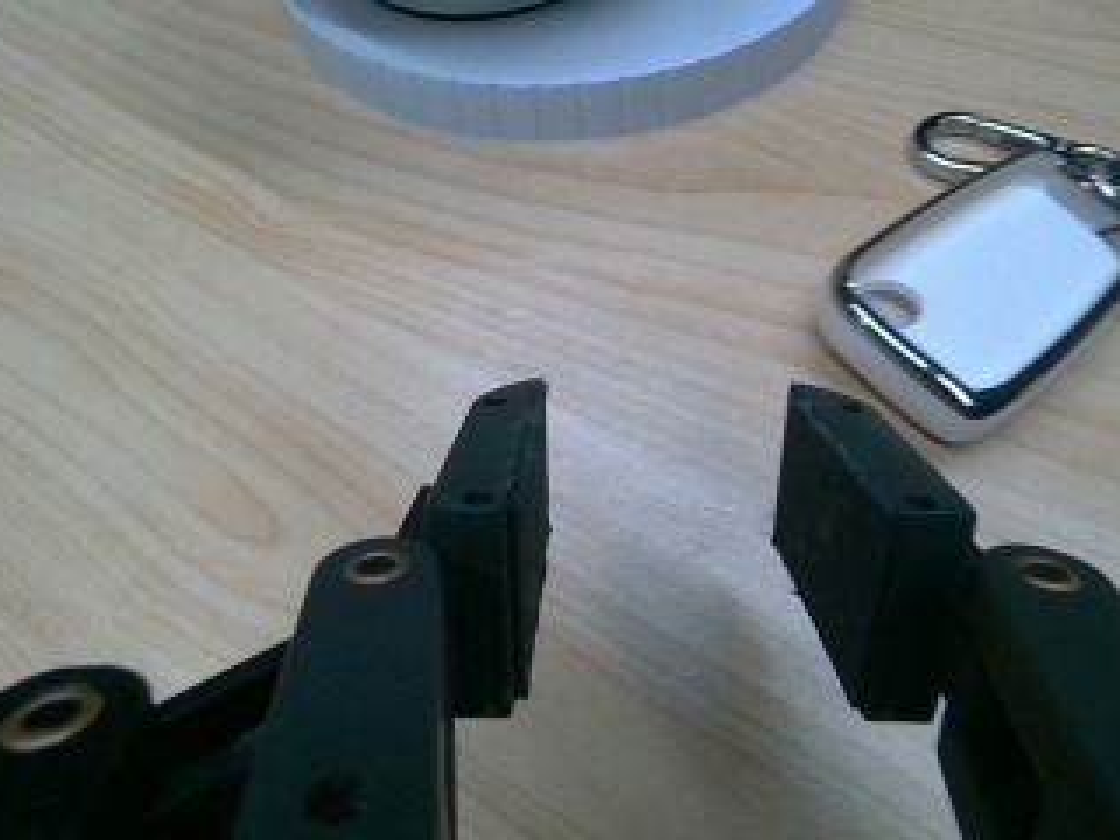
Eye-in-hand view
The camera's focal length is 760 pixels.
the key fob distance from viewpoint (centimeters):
14.2
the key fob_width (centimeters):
4.0
